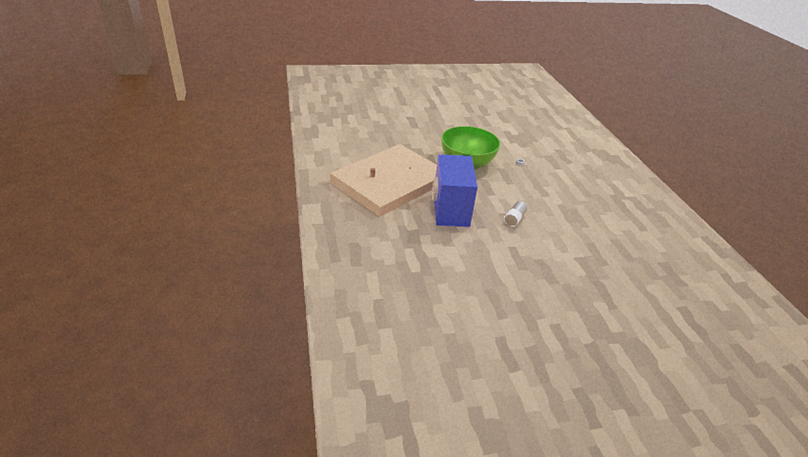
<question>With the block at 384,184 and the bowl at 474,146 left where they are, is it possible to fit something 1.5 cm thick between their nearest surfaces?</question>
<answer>yes</answer>
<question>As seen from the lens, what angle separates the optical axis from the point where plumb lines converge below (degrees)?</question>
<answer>52 degrees</answer>
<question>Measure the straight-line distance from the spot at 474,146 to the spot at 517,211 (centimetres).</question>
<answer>25.0 cm</answer>
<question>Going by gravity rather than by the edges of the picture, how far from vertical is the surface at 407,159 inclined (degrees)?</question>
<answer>90 degrees</answer>
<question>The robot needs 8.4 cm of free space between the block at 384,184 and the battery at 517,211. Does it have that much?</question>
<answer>yes</answer>
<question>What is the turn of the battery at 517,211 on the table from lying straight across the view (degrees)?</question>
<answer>59 degrees</answer>
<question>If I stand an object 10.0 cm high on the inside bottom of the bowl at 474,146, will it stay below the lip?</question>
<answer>no</answer>
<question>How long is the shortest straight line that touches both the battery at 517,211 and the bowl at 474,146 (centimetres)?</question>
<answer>12.3 cm</answer>
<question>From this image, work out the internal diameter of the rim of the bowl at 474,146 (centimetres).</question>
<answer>11.7 cm</answer>
